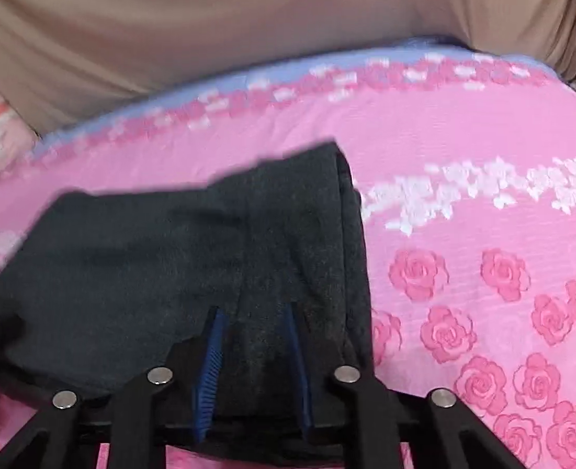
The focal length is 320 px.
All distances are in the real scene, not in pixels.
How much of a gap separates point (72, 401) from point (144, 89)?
637 millimetres

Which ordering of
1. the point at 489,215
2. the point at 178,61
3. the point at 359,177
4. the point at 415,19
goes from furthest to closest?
the point at 178,61 > the point at 415,19 > the point at 359,177 > the point at 489,215

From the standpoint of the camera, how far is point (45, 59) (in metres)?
0.451

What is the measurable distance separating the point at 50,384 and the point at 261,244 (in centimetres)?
14.4

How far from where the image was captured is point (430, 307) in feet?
0.486

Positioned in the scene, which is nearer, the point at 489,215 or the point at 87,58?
the point at 489,215

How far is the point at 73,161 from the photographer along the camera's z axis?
0.424m

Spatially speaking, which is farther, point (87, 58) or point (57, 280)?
point (87, 58)

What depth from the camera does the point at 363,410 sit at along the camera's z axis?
0.065m

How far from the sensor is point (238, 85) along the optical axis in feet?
1.504

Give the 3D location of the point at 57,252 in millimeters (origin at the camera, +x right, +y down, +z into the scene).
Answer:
(-182, 15, 209)

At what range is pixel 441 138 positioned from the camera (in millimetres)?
249

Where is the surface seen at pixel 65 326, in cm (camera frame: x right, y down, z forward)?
(-13.0, 5.6, 15.2)

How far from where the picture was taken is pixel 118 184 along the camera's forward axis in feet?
1.033

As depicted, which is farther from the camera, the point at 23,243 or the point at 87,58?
the point at 87,58

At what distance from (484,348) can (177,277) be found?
0.160 m

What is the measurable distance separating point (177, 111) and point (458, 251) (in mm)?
428

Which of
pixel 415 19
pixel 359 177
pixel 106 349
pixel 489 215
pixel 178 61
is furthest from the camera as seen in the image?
pixel 178 61

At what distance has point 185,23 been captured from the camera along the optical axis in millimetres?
415

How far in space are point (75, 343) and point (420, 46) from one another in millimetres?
577

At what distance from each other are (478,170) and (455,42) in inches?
15.34

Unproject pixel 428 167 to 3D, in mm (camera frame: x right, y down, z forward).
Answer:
(107, -50, 223)

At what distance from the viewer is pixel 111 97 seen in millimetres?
557
